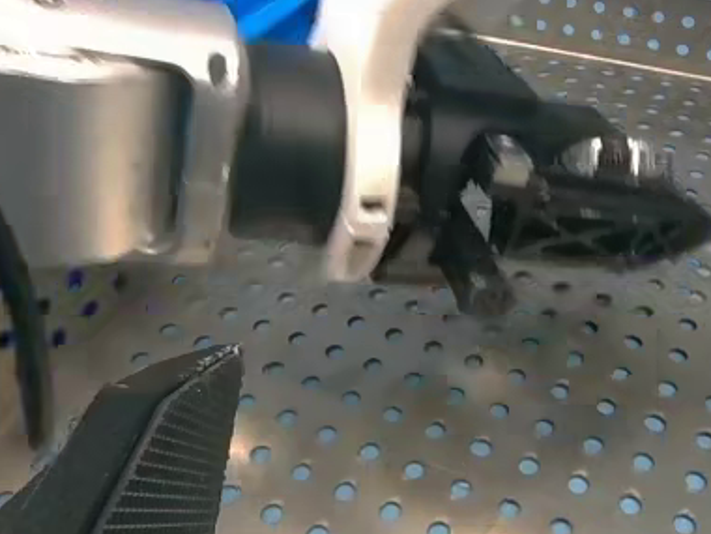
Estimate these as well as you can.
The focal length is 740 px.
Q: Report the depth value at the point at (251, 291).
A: 29.3 cm
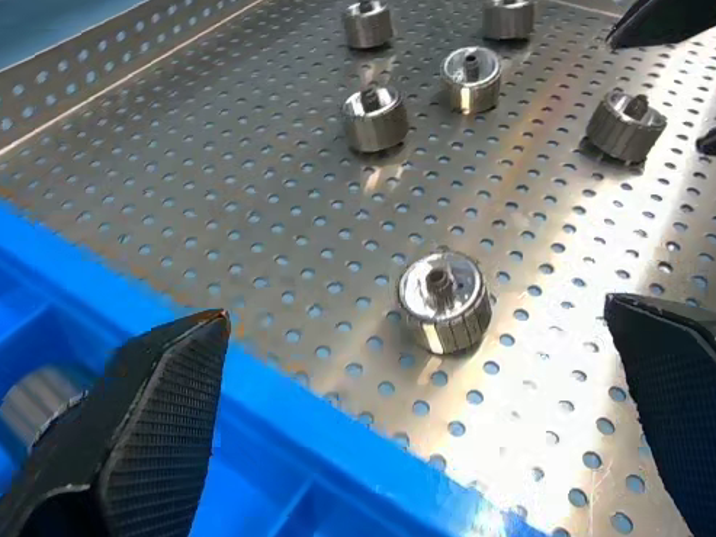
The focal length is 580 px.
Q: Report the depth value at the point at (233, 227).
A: 29.3 cm
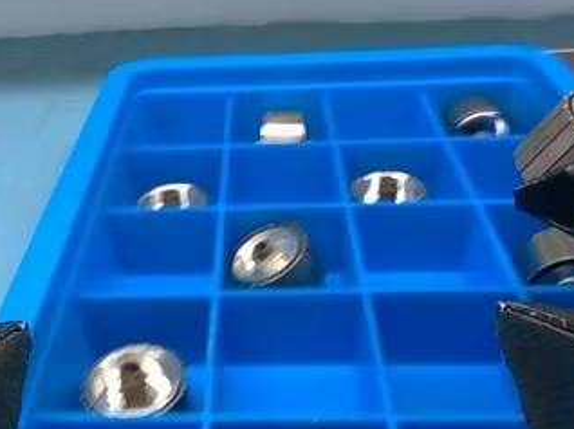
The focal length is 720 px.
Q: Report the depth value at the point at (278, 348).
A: 25.3 cm
